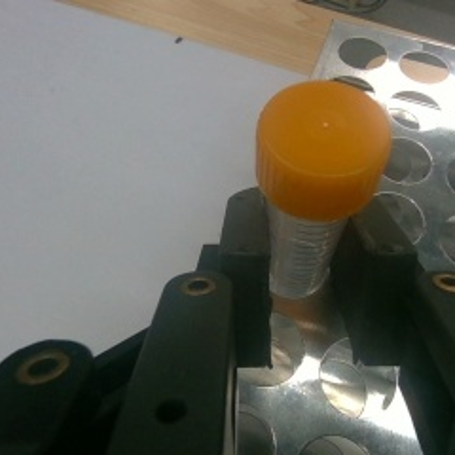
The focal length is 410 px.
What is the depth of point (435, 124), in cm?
14.1
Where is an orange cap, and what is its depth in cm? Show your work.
Pixel: (323, 124)
Endpoints: (323, 82), (323, 220)
Apparent size = 220 - 82 = 138 px
Real size ≈ 2.0 cm
Distance = focal length * real size / apparent size = 410 * 2.0 / 138 = 5.9 cm
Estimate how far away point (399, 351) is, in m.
0.080
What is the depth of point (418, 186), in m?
0.128
